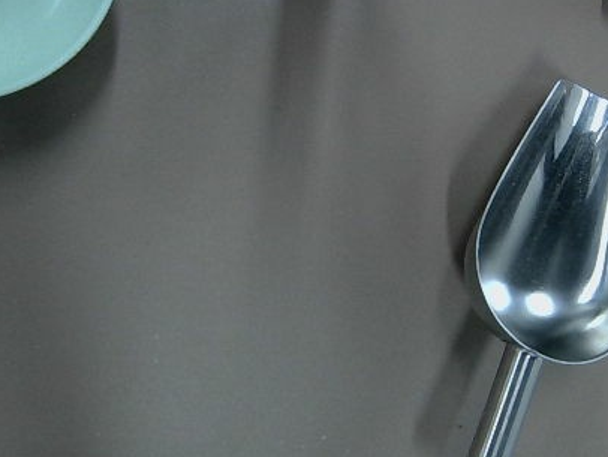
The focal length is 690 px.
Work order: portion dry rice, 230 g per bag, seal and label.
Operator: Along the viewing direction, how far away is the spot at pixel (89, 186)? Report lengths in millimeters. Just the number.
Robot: 334
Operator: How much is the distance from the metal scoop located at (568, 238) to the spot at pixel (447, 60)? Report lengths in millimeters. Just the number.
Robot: 111
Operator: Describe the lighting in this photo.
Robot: Dim, with soft shadows
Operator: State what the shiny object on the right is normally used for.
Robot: Scooping dry goods or ice
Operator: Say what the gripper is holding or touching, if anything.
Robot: No gripper can be clearly seen holding or touching anything.
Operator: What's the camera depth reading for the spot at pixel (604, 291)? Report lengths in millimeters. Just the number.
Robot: 353
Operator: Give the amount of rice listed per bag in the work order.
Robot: 230 g
